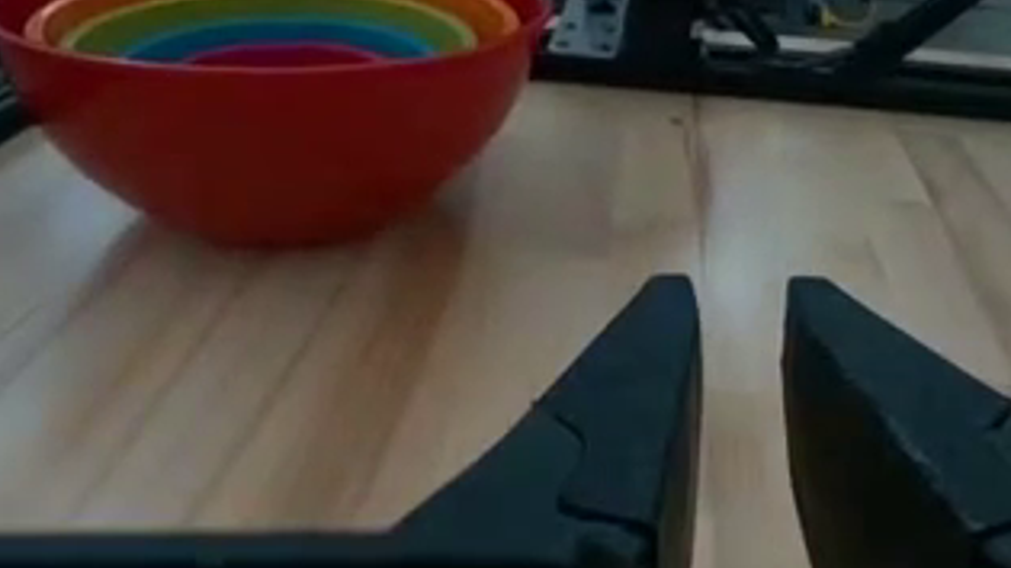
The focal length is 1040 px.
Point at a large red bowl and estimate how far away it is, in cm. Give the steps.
Pixel: (258, 142)
Edges: (17, 93), (518, 93)
Size in the image = 518 - 17 = 501 px
Real size: about 20.5 cm
Depth = focal length * real size / size in the image = 1040 * 20.5 / 501 = 42.6 cm
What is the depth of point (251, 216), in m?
0.45
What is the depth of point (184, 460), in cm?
35.0
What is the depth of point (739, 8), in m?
0.76
